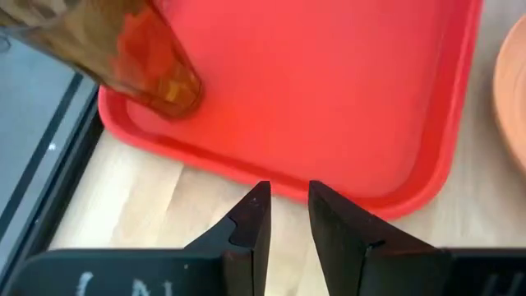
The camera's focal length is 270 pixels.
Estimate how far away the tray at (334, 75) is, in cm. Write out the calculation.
Actual size ≈ 34.1 cm
Opposite edges: (99, 109), (461, 109)
Size in pixels = 461 − 99 = 362 px
Depth = focal length × actual size ÷ size in pixels = 270 × 34.1 ÷ 362 = 25.4 cm
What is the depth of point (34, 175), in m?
0.29
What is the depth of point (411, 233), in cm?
21.8
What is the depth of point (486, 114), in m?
0.23
